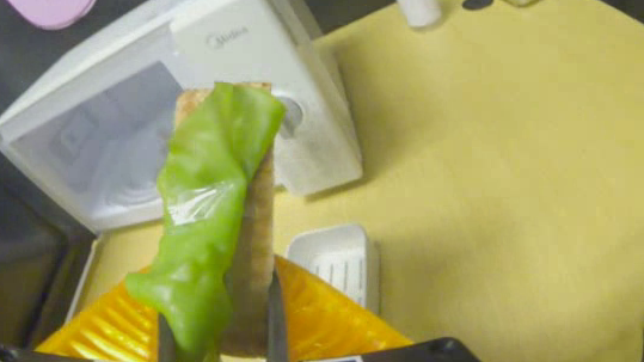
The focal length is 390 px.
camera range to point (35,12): 54.8 cm
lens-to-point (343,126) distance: 37.5 cm
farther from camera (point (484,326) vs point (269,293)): point (484,326)
